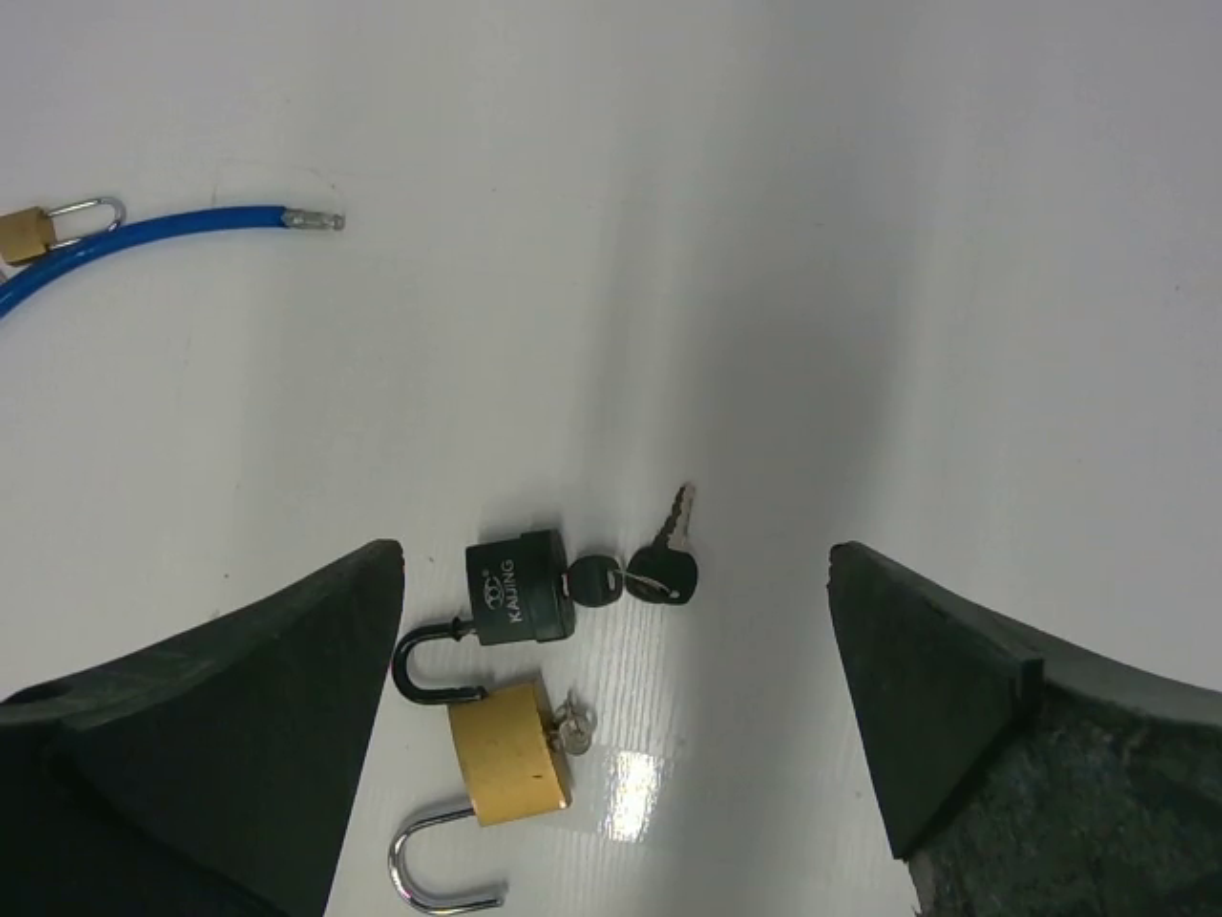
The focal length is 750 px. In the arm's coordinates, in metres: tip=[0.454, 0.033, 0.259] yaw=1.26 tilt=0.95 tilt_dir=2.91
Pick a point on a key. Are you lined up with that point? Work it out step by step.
Key: pixel (663, 574)
Where the gripper would land, going straight down: (671, 536)
Offset right in the picture ≈ -0.005 m
Offset up in the picture ≈ -0.018 m
Picture right, in the arm's axes = (cos(yaw), sin(yaw)) = (cos(1.26), sin(1.26)) = (0.306, 0.952)
Picture up, in the arm's axes = (-sin(yaw), cos(yaw)) = (-0.952, 0.306)
Move = offset right * picture right + offset up * picture up = -0.005 * (0.306, 0.952) + (-0.018) * (-0.952, 0.306) = (0.016, -0.010) m
Target = tip + move = (0.454, 0.033) + (0.016, -0.010) = (0.470, 0.023) m
Distance to move = sqrt(0.016^2 + (-0.010)^2) = 0.019 m
Lined up (within 0.02 m)? 0.019 < 0.02, so yes
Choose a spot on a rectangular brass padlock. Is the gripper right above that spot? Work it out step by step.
Rectangular brass padlock: pixel (516, 774)
Where the gripper would land, going straight down: (671, 536)
Offset right in the picture ≈ -0.080 m
Offset up in the picture ≈ -0.121 m
Picture right, in the arm's axes = (cos(yaw), sin(yaw)) = (cos(1.26), sin(1.26)) = (0.306, 0.952)
Picture up, in the arm's axes = (-sin(yaw), cos(yaw)) = (-0.952, 0.306)
Move = offset right * picture right + offset up * picture up = -0.080 * (0.306, 0.952) + (-0.121) * (-0.952, 0.306) = (0.091, -0.113) m
Target = tip + move = (0.454, 0.033) + (0.091, -0.113) = (0.545, -0.080) m
Distance to move = sqrt(0.091^2 + (-0.113)^2) = 0.145 m
Lined up (within 0.02 m)? 0.145 >= 0.02, so no
